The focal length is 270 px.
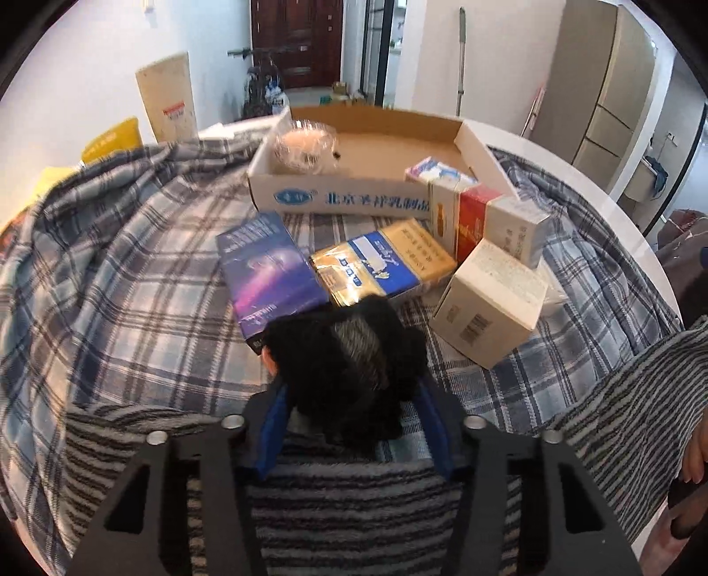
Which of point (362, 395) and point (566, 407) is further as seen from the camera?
point (566, 407)

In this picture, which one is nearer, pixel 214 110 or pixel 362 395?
pixel 362 395

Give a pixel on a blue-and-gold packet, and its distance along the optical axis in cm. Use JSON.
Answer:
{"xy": [381, 262], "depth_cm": 17.2}

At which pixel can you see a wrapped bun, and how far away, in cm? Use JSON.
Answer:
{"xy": [305, 144], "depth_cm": 22.4}

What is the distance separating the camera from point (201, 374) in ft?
0.47

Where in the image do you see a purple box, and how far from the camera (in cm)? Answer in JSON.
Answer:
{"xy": [270, 270], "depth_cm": 15.2}

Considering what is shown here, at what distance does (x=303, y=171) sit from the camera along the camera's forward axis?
9.22 inches

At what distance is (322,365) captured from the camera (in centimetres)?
9.9

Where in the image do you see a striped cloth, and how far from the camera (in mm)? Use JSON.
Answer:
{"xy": [354, 510], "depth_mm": 78}

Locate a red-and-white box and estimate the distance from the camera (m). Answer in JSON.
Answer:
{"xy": [482, 219], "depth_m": 0.151}

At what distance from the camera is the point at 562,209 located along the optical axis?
245 mm

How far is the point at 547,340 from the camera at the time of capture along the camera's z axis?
0.17 m

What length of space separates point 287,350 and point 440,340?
101mm

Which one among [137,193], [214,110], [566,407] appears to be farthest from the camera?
[214,110]

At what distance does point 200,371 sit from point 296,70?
418.3 centimetres

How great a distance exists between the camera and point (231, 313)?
167mm

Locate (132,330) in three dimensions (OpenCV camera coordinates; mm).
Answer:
(-165, 24, 152)

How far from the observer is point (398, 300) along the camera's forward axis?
16.6 cm

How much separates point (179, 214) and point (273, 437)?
0.25 meters

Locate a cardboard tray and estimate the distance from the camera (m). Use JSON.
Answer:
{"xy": [336, 200], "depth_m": 0.212}

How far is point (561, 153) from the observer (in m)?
1.16

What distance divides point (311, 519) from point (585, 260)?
0.33 meters

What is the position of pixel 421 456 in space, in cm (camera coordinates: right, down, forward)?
(3.6, 8.3, 12.4)
